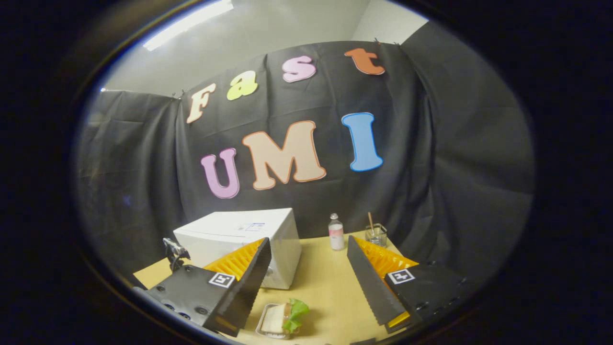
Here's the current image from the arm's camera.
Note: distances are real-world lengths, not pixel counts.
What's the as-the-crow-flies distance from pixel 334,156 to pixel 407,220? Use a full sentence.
The distance from pixel 334,156 to pixel 407,220 is 57.6 cm.
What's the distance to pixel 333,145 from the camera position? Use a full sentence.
Pixel 333,145 sits 66.1 cm from the camera.
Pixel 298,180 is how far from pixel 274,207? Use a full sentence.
Going straight from pixel 274,207 to pixel 298,180 covers 19.7 cm.
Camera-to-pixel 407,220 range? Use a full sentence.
In this image, the depth of pixel 407,220 is roughly 68.1 cm.
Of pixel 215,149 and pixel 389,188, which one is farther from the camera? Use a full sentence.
Between pixel 215,149 and pixel 389,188, the one that lies farther from the camera is pixel 215,149.
